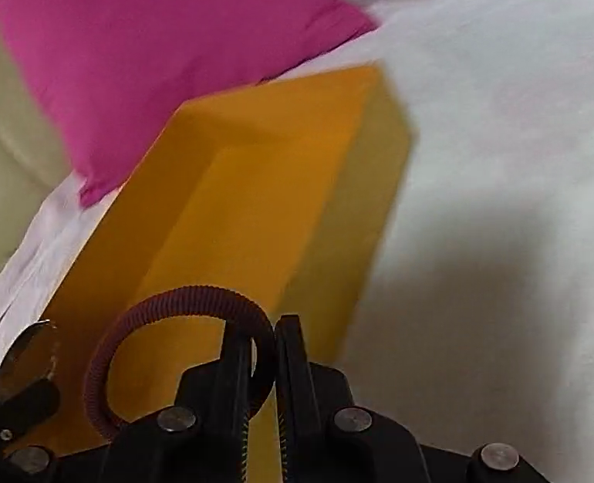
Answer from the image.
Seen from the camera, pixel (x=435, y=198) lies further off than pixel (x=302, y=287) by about 6.5 centimetres.
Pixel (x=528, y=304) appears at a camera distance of 21.3 centimetres.
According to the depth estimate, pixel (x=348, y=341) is 24.6 centimetres from the camera.
